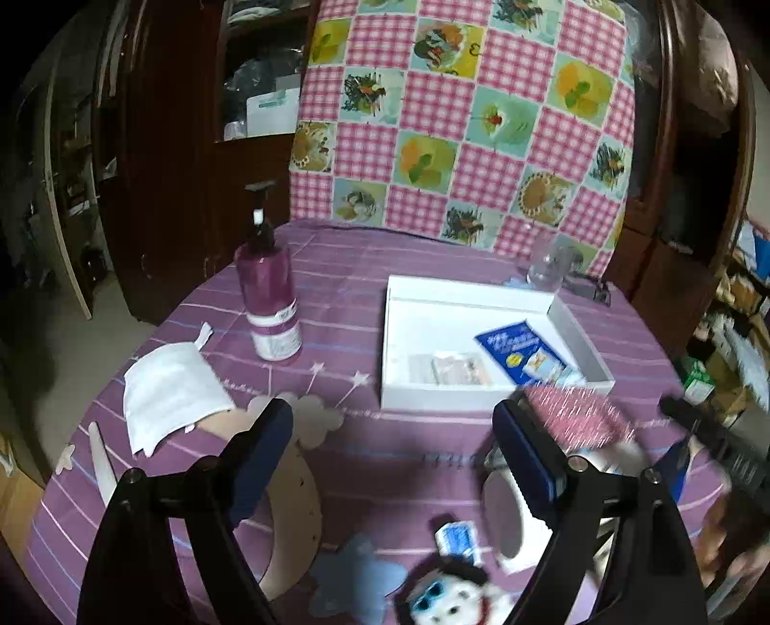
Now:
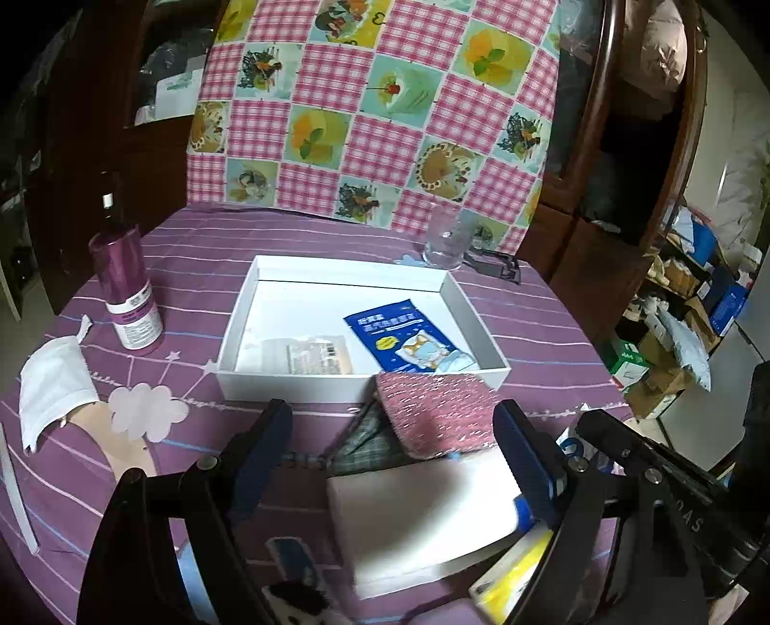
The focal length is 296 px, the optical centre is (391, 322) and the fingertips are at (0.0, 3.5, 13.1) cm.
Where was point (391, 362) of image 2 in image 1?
[520, 376]
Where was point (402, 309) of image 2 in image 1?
[522, 329]
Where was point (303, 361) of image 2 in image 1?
[449, 376]
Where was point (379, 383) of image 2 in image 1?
[528, 395]
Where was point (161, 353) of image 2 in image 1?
[303, 364]
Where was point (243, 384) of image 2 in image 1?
[406, 396]
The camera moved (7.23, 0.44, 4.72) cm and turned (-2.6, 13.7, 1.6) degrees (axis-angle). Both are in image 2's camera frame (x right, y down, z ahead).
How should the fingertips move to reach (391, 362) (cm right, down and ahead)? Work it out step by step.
In image 1: (520, 376)
Lens distortion: too large to triangulate
Depth ≈ 29.7 cm
Right of the camera = (x - centre x) · depth / focal length = (391 - 391) · 29.7 / 296 = 0.0 cm
Down from the camera = (y - centre y) · depth / focal length = (362 - 322) · 29.7 / 296 = 4.0 cm
Offset = (right, down, depth) - fingertips = (0.0, 4.0, 29.7) - (0.0, 3.5, 13.1) = (0.0, 0.5, 16.6) cm
If I closed now, would that point be between the fingertips? no
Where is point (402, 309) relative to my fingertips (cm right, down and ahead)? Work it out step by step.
In image 1: (522, 329)
Lens distortion: too large to triangulate
Depth ≈ 37.4 cm
Right of the camera = (x - centre x) · depth / focal length = (402 - 391) · 37.4 / 296 = 1.4 cm
Down from the camera = (y - centre y) · depth / focal length = (309 - 322) · 37.4 / 296 = -1.6 cm
Offset = (right, down, depth) - fingertips = (1.4, -1.6, 37.4) - (0.0, 3.5, 13.1) = (1.4, -5.1, 24.3) cm
If I closed now, would that point be between the fingertips? no
